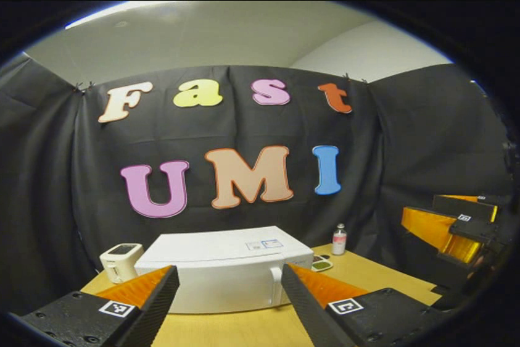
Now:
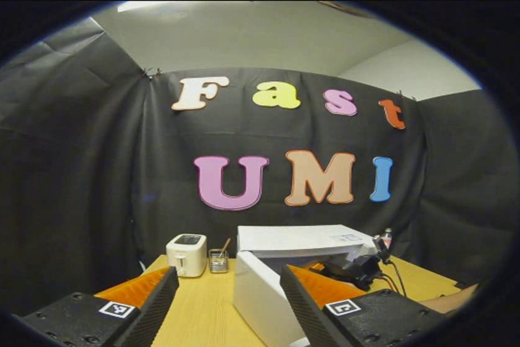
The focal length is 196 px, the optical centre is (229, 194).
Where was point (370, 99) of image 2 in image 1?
[308, 85]
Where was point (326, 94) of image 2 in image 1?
[254, 85]
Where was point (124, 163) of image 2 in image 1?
[62, 180]
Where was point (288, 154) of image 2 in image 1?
[208, 155]
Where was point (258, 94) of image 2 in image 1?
[179, 95]
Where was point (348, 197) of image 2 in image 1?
[287, 194]
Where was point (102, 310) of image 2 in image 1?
on the gripper
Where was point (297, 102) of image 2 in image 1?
[219, 98]
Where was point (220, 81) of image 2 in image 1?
[143, 87]
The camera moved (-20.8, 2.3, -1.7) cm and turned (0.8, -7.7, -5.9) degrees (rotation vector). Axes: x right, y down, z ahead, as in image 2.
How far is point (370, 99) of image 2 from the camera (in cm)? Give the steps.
In image 1: (308, 85)
Lens distortion: too large to triangulate
Estimated depth: about 78.4 cm
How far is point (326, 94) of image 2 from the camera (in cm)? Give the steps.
In image 1: (254, 85)
Lens distortion: too large to triangulate
Estimated depth: about 80.5 cm
